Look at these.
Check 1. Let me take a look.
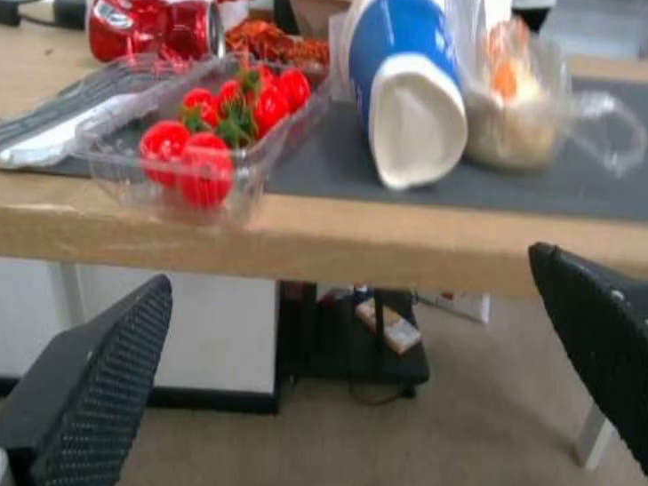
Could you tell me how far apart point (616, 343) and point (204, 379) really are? 106.8 cm
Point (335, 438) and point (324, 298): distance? 32.8 cm
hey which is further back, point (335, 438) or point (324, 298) point (324, 298)
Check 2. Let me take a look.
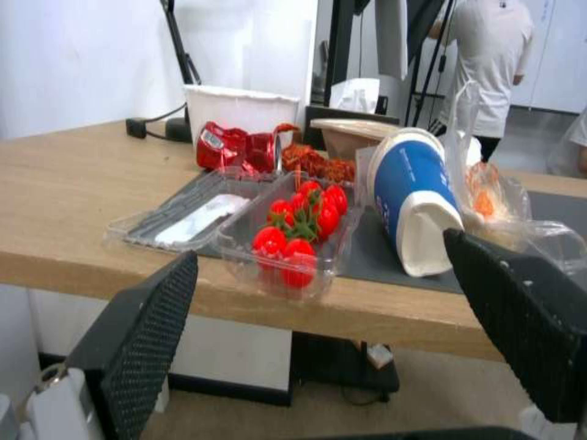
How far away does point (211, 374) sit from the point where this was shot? 105.1 cm
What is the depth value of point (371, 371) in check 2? 114.0 cm
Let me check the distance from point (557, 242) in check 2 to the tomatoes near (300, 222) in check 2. 22.6 cm
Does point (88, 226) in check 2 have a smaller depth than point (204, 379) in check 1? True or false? true
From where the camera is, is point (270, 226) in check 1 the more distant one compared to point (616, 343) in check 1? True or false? true
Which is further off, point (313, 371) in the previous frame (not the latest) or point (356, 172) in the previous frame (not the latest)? point (313, 371) in the previous frame (not the latest)
